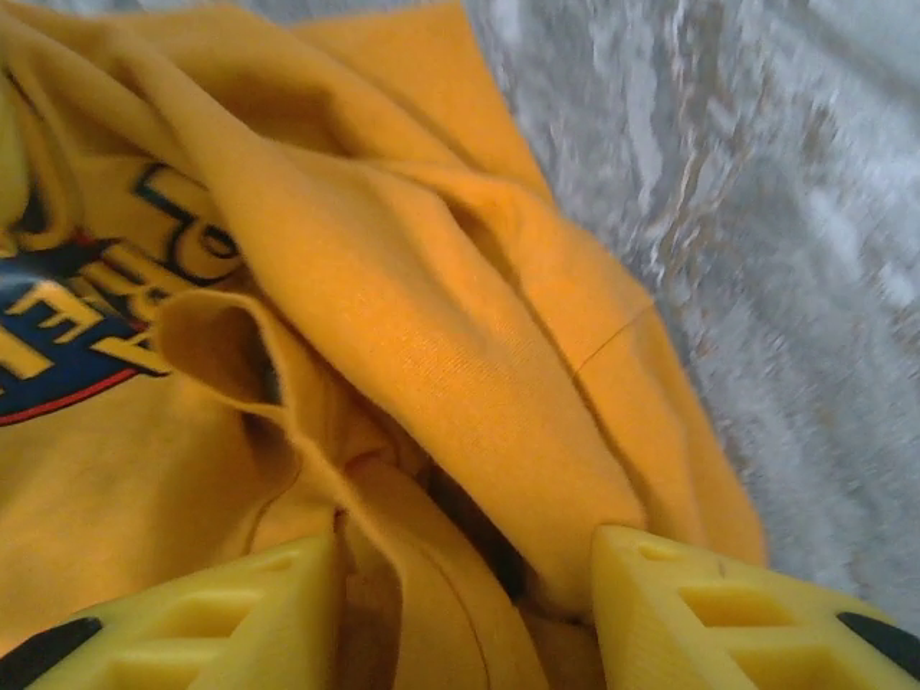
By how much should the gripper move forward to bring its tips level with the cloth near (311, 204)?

3.8 centimeters

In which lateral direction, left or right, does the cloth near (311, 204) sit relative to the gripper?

left

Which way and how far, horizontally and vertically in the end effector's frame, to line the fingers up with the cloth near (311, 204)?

left 2.9 centimeters, up 5.1 centimeters

